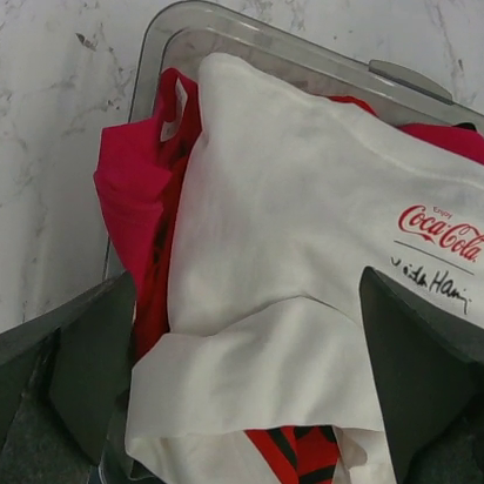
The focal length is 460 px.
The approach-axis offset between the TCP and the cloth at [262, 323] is 3 centimeters.
